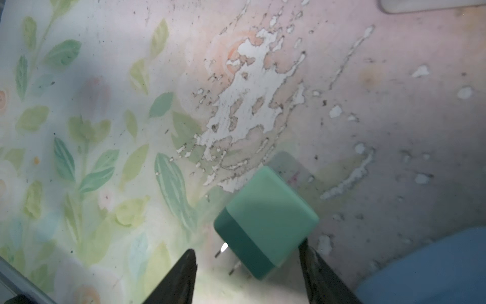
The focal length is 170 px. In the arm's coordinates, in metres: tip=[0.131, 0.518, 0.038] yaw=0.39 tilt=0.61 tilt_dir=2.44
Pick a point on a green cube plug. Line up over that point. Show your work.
Green cube plug: pixel (265, 218)
Spot straight below the gripper: (245, 257)
Gap right in the image ~ 0.013 m
Gap up in the image ~ 0.021 m
Image right, in the arm's axes = (cos(yaw), sin(yaw)) = (cos(0.39), sin(0.39)) = (0.925, 0.380)
Image up, in the arm's axes = (-sin(yaw), cos(yaw)) = (-0.380, 0.925)
Move = gap right * image right + gap up * image up = 0.013 * (0.925, 0.380) + 0.021 * (-0.380, 0.925) = (0.004, 0.024) m
New position = tip + move = (0.131, 0.518) + (0.004, 0.024) = (0.135, 0.542) m
Length of the move = sqrt(0.004**2 + 0.024**2) = 0.024 m
Lined up before moving (within 0.02 m)? 0.024 >= 0.02, so no
